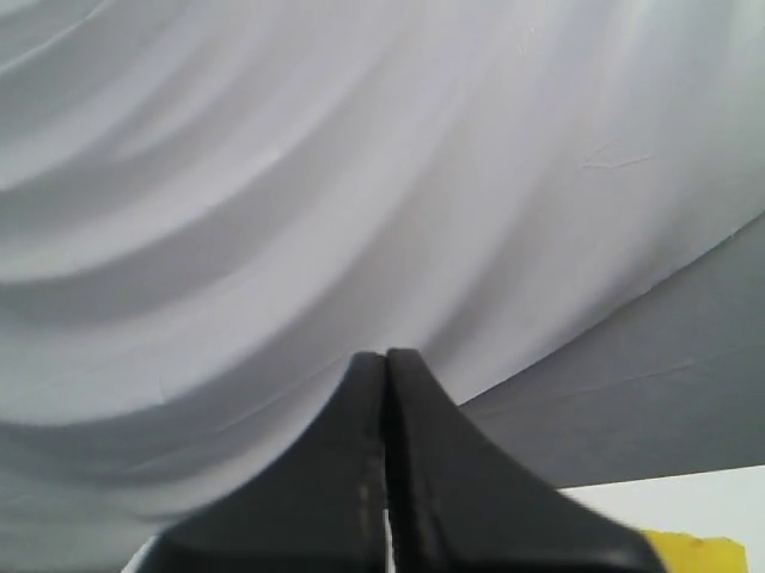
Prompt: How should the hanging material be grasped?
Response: Pinch a fold or its lower edge gently, and move slowly so it doesn't snag.

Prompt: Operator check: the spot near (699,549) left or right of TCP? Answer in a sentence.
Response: The spot near (699,549) lies to the gripper's right.

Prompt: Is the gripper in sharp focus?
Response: No, the dark gripper at the bottom looks blurry.

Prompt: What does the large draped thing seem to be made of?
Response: It seems to be made of a soft, light grey fabric.

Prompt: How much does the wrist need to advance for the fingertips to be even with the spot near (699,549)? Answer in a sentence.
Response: The forward offset of the spot near (699,549) from the gripper's fingertips along the gripper's axis is 20.9 centimeters.

